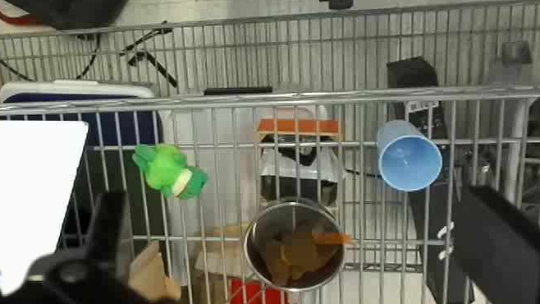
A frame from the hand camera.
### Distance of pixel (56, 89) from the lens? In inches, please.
41.3

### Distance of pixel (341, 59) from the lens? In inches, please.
49.3

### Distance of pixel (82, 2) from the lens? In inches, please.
46.5

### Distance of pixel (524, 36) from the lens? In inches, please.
47.1

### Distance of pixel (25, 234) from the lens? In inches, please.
21.0

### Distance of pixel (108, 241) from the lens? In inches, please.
4.8

